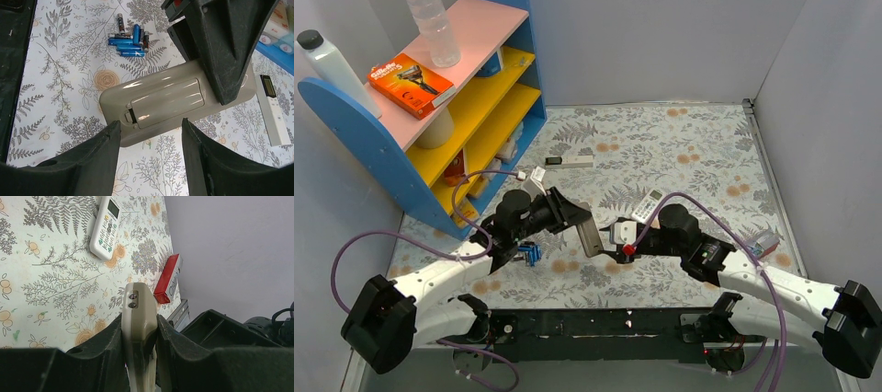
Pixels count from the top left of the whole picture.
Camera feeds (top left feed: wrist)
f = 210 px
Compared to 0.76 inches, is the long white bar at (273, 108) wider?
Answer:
yes
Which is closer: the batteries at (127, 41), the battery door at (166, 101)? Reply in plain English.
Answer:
The batteries at (127, 41) and the battery door at (166, 101) differ in depth, and the closer of them is the battery door.
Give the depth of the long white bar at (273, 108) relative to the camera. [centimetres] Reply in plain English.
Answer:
Seen from the camera, the long white bar at (273, 108) lies at a depth of 41.7 centimetres.
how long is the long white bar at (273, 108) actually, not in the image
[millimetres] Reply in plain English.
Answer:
The longest side of the long white bar at (273, 108) is approximately 150 millimetres.
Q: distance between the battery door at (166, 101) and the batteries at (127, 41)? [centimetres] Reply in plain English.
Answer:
The segment joining the battery door at (166, 101) and the batteries at (127, 41) has a length of 22.5 centimetres.
